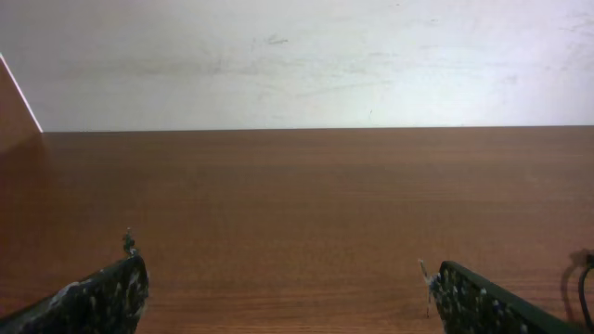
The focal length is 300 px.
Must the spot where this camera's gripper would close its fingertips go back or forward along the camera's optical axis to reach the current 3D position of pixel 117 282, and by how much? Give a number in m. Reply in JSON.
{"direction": "back", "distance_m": 0.017}

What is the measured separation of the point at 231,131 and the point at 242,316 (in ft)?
1.378

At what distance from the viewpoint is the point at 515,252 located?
0.324 metres

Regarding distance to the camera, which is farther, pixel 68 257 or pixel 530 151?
pixel 530 151

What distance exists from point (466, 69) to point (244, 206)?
18.98 inches

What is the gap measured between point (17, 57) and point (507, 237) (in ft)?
2.785

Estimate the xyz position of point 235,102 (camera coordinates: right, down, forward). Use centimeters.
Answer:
(-12.4, -13.0, 60.0)

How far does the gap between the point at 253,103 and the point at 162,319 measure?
428mm

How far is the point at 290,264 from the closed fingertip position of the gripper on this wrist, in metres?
0.231

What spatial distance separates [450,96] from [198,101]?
19.67 inches

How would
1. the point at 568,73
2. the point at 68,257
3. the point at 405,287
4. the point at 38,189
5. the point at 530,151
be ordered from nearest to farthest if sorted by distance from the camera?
the point at 405,287 → the point at 68,257 → the point at 38,189 → the point at 530,151 → the point at 568,73

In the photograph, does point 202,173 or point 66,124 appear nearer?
point 202,173

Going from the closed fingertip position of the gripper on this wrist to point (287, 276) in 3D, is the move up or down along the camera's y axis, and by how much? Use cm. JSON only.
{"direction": "down", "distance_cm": 7.6}

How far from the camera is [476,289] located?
0.255ft

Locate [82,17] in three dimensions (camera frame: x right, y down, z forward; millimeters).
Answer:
(-378, -264, 522)

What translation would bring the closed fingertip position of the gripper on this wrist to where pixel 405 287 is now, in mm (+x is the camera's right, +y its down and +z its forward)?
(105, 82, 194)

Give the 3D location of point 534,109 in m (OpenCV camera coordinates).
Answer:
(0.477, -0.116, 0.602)

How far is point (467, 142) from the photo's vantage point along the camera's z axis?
0.559 meters

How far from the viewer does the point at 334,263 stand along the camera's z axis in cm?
31.7

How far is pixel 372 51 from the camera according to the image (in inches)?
21.58

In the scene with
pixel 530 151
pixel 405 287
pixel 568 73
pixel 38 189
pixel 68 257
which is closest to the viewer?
pixel 405 287

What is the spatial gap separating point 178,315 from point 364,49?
0.500 m

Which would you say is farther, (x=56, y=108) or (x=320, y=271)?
(x=56, y=108)

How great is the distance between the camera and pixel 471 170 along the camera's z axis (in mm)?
473

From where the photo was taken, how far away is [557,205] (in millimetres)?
393

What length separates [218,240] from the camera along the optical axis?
0.347 meters

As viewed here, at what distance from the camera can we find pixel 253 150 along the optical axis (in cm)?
54.3
